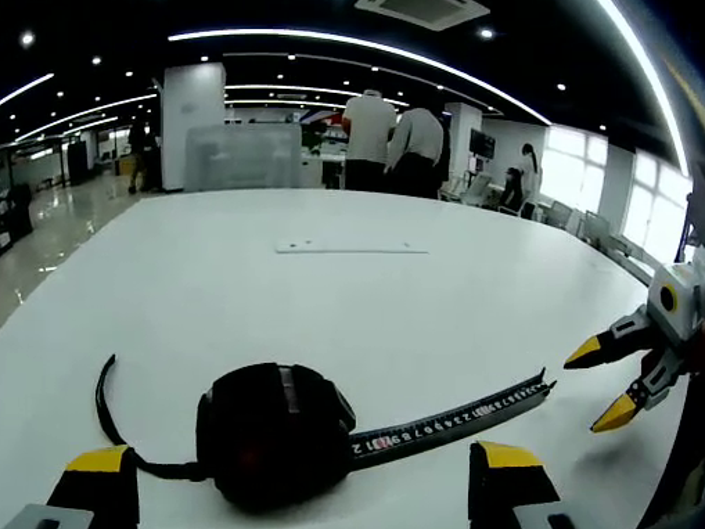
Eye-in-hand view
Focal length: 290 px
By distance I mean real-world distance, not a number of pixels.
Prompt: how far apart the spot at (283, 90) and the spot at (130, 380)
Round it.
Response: Around 6.02m.

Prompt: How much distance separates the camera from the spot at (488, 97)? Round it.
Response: The camera is 4.85m from the spot at (488, 97).

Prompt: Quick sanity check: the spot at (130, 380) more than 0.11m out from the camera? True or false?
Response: true

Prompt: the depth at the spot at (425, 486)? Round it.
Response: Estimated at 0.15m.

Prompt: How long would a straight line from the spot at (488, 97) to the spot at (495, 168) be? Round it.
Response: roughly 1.60m

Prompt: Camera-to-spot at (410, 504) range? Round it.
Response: That's 0.14m.

